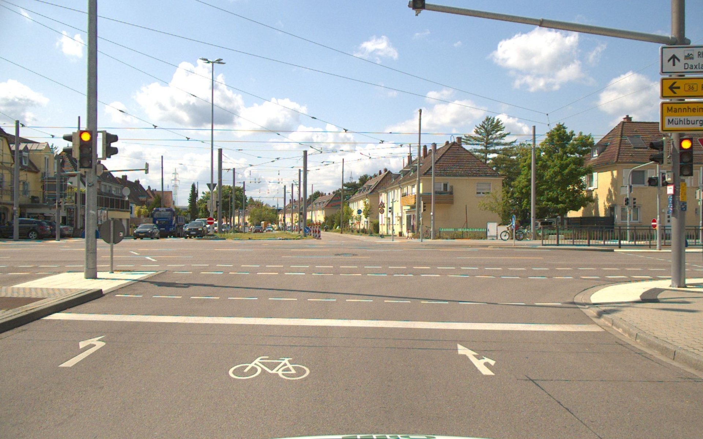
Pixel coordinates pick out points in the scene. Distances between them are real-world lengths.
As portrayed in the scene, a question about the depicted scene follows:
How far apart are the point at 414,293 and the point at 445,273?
399cm

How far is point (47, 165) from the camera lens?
6297 cm

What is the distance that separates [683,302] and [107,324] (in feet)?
31.3

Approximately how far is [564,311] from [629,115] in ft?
18.3

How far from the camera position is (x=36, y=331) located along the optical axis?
297 inches

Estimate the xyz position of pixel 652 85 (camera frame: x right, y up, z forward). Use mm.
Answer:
(6547, 2756, 13106)

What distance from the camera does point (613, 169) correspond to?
49.5 meters

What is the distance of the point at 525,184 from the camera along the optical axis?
1975 inches

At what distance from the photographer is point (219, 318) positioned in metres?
8.70

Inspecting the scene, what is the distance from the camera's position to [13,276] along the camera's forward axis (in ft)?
46.8

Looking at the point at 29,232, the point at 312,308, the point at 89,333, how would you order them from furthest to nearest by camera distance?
1. the point at 29,232
2. the point at 312,308
3. the point at 89,333

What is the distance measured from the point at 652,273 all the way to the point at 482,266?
457 centimetres

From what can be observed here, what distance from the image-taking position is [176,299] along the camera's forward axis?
10458 mm

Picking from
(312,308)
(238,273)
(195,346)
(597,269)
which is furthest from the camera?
(597,269)

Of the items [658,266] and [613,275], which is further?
[658,266]

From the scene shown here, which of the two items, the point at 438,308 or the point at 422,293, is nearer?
the point at 438,308

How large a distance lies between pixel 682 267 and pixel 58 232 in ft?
150

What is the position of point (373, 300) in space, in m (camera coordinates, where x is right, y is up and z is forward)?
(0.30, -1.49, 10.90)

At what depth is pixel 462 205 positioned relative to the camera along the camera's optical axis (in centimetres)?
6365

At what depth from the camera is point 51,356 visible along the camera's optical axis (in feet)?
20.4

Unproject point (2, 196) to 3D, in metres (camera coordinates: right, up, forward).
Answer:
(-32.57, 1.68, 54.28)

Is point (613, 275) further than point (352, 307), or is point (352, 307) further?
point (613, 275)

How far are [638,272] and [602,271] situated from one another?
3.03ft
